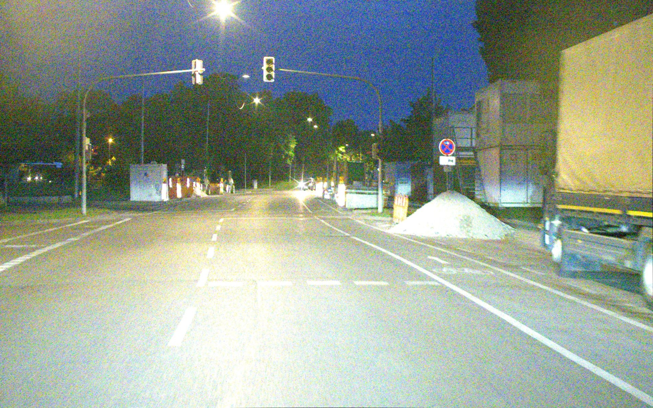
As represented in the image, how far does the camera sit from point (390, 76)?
4219 cm

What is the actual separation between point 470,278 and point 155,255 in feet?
23.6

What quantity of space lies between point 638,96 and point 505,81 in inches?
1397

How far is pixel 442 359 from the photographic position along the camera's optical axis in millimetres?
9996

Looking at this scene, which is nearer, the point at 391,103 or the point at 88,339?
the point at 88,339

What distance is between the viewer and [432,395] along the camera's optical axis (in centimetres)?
830

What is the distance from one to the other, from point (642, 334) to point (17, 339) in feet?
20.6

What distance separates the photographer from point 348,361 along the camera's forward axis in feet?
32.6

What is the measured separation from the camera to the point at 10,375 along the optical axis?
9256mm

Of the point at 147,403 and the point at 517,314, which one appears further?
the point at 517,314

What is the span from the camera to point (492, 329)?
1201cm

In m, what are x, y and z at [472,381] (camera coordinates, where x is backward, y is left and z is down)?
(-8.97, -1.14, 1.39)

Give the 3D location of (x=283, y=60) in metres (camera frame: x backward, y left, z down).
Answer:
(-48.99, 1.71, -5.84)

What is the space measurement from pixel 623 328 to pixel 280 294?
494cm

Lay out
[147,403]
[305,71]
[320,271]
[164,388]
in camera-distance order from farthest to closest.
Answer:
[305,71] > [320,271] > [164,388] > [147,403]

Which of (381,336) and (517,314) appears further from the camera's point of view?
(517,314)

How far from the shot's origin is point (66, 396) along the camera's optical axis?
8.35m

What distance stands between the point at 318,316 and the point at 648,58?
553 cm

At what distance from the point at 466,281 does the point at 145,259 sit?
700cm

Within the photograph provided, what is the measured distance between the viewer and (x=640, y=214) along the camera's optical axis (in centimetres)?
1473

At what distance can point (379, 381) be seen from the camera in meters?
8.87

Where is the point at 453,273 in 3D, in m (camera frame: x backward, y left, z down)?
(-19.10, -2.12, 1.20)

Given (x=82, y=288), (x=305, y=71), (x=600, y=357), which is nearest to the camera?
(x=600, y=357)
